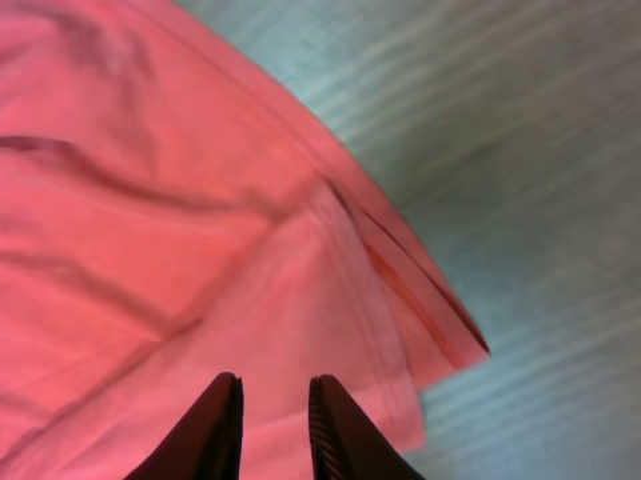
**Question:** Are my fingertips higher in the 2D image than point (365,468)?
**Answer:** yes

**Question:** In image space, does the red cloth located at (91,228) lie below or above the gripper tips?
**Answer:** above

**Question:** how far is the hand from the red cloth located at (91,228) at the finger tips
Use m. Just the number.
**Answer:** 0.194

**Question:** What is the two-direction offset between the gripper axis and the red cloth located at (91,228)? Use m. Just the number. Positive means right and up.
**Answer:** (-0.107, -0.028)

